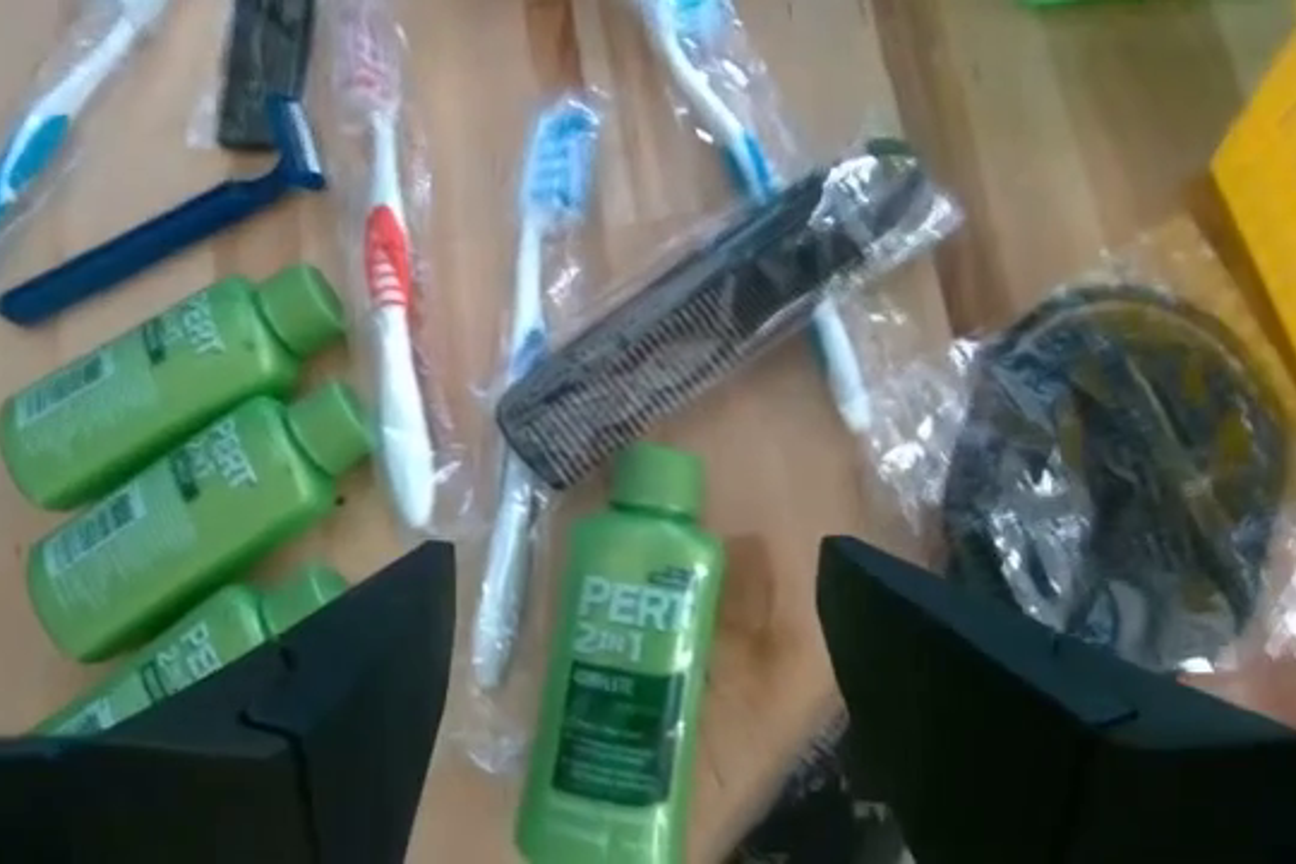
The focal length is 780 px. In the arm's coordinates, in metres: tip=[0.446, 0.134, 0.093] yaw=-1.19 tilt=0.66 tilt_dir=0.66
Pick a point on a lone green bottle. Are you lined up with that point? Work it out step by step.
Lone green bottle: pixel (622, 637)
Spot straight below the gripper: (686, 599)
Error right in the picture: about -0.013 m
Error up in the picture: about -0.009 m
Picture right, in the arm's axes = (cos(yaw), sin(yaw)) = (cos(-1.19), sin(-1.19)) = (0.372, -0.928)
Picture up, in the arm's axes = (-sin(yaw), cos(yaw)) = (0.928, 0.372)
Move = error right * picture right + error up * picture up = -0.013 * (0.372, -0.928) + (-0.009) * (0.928, 0.372) = (-0.013, 0.009) m
New position = tip + move = (0.446, 0.134) + (-0.013, 0.009) = (0.433, 0.143) m
Length of the move = sqrt((-0.013)^2 + 0.009^2) = 0.016 m
Lined up (within 0.02 m)? 0.016 < 0.02, so yes
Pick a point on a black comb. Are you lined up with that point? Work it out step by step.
Black comb: pixel (730, 289)
Spot straight below the gripper: (686, 599)
Error right in the picture: about 0.013 m
Error up in the picture: about 0.077 m
Picture right, in the arm's axes = (cos(yaw), sin(yaw)) = (cos(-1.19), sin(-1.19)) = (0.372, -0.928)
Picture up, in the arm's axes = (-sin(yaw), cos(yaw)) = (0.928, 0.372)
Move = error right * picture right + error up * picture up = 0.013 * (0.372, -0.928) + 0.077 * (0.928, 0.372) = (0.076, 0.017) m
New position = tip + move = (0.446, 0.134) + (0.076, 0.017) = (0.522, 0.151) m
Length of the move = sqrt(0.076^2 + 0.017^2) = 0.078 m
Lined up (within 0.02 m)? 0.078 >= 0.02, so no
